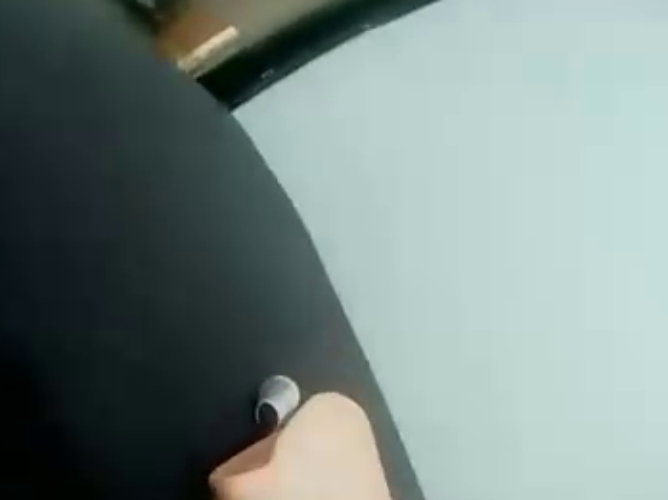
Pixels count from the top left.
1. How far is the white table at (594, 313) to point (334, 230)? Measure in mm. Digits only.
404
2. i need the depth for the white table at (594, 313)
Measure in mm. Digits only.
497
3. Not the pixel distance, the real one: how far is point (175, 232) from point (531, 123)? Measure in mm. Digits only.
549
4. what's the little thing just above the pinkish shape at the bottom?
It's a small, pale grey rounded piece that looks like a cap or knob.
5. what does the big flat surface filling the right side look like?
smooth, plain and pale
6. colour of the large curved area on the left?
black / very dark grey
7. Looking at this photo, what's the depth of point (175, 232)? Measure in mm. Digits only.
195
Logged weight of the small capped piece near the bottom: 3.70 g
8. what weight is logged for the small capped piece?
3.70 g
